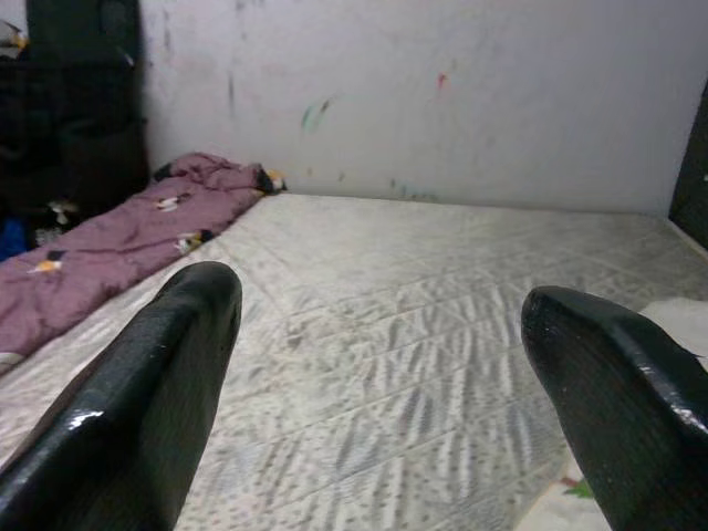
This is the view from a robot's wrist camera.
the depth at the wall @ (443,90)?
135.3 cm or so.

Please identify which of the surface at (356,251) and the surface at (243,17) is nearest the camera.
The surface at (356,251), by the look of it.

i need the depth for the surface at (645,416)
The surface at (645,416) sits about 6.2 cm away.

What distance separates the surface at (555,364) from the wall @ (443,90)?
The distance is about 139.5 cm.

